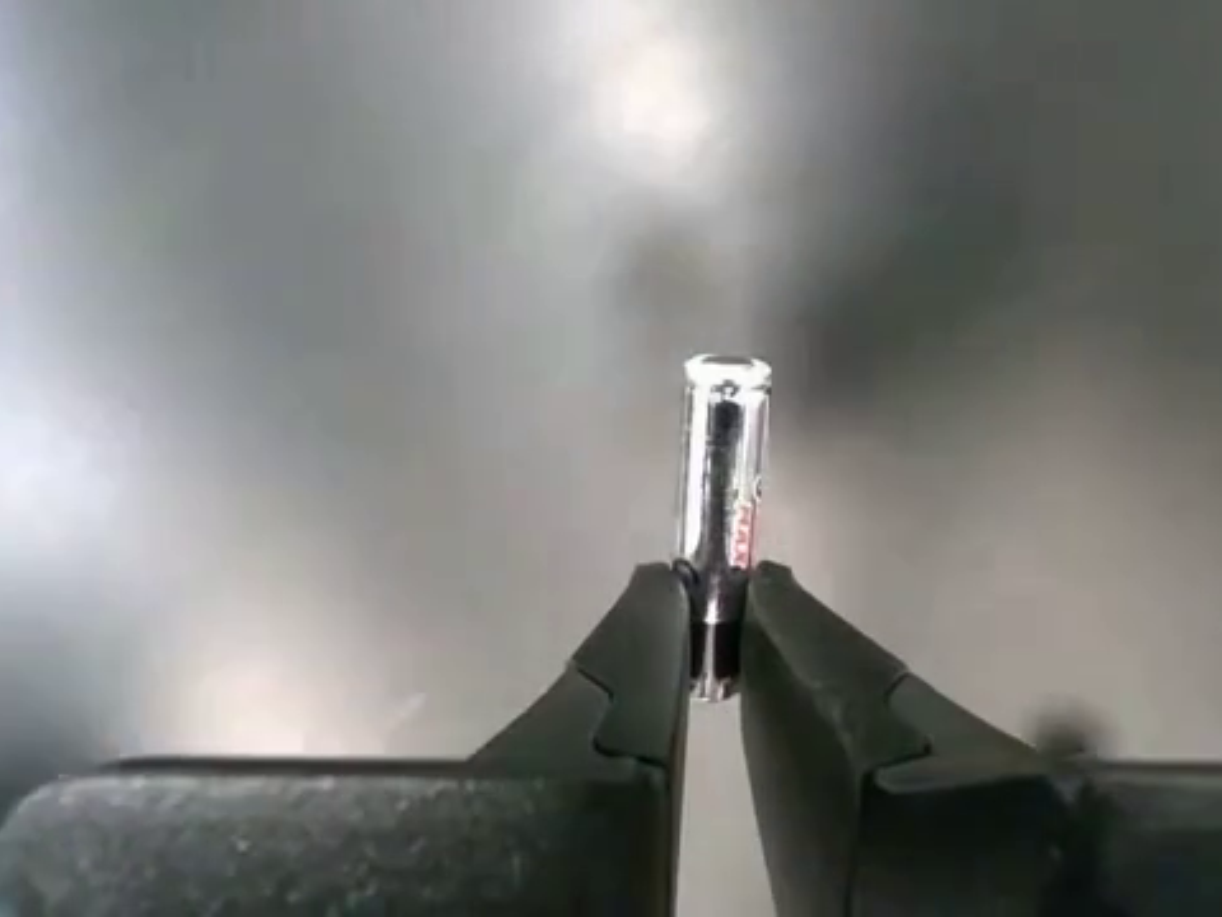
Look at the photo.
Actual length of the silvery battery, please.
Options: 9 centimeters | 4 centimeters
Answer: 4 centimeters
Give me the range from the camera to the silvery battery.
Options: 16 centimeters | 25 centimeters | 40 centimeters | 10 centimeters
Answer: 10 centimeters
